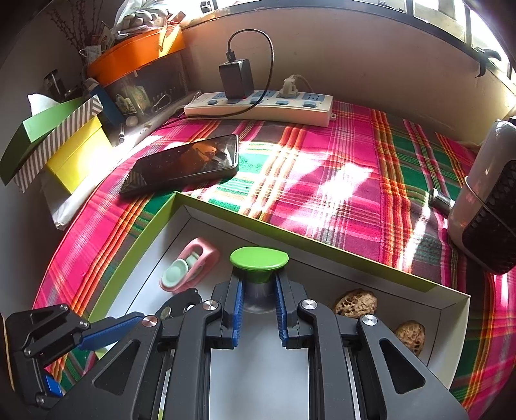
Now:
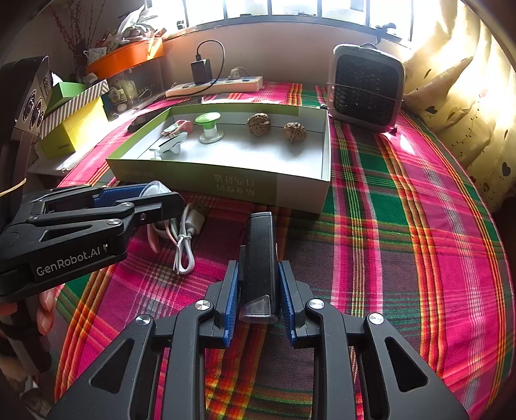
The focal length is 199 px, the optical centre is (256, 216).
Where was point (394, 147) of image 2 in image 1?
[496, 302]
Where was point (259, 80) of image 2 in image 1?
[330, 107]
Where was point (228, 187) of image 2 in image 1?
out of view
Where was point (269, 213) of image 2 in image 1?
out of view
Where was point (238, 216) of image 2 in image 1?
out of view
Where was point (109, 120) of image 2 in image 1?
[112, 144]
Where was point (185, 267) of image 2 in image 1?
out of view
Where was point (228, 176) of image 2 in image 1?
out of view
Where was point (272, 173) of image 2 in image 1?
out of view
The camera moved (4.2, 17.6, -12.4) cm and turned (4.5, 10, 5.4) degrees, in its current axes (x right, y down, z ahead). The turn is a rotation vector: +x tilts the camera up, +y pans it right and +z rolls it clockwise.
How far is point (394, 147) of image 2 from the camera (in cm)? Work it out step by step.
Match in image 1: (496, 302)
Lens distortion: too large to triangulate
Depth by eye ≈ 22.7 cm
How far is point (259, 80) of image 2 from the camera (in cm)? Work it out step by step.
Match in image 1: (330, 107)
Lens distortion: too large to triangulate
Depth by eye ≈ 39.6 cm
